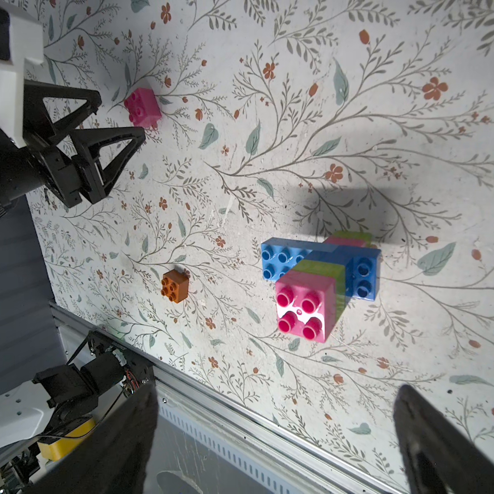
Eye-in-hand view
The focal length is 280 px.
[request] Quick one: is the pink end brick seen at (140, 103) under 2 inches wide? (Y/N)
[reply] Y.
[request] Which of the two, the lime-green brick seen at (329, 270) or the pink end brick seen at (140, 103), is further from the camera?
[reply] The pink end brick.
